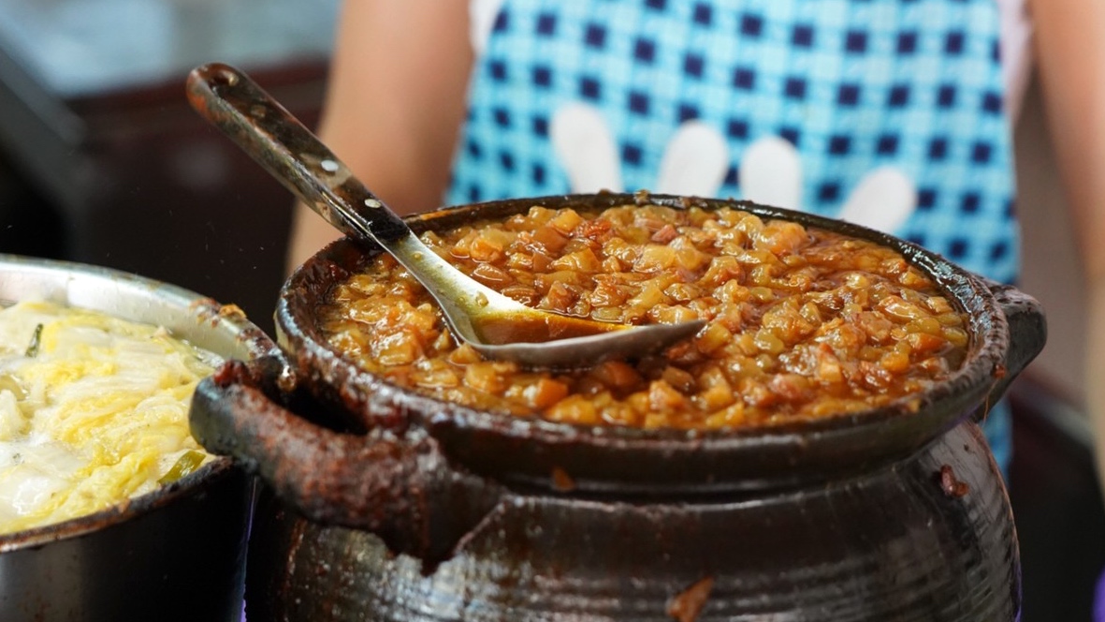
<question>What would a ruler say the glazed pot rim @ (653, 440) is, lengthwise?
[A] 24.5 centimetres
[B] 15.6 centimetres</question>
<answer>[A]</answer>
<question>What's the grasp width for the ladle handle @ (290, 151)?
[A] 1.1 centimetres
[B] 0.6 centimetres
[C] 2.2 centimetres
[D] 0.3 centimetres</question>
<answer>[C]</answer>
<question>For the log: distance between the pot handle @ (341, 466) and the glazed pot rim @ (653, 440)?
[A] 3.1 centimetres
[B] 10.3 centimetres
[C] 5.6 centimetres</question>
<answer>[B]</answer>
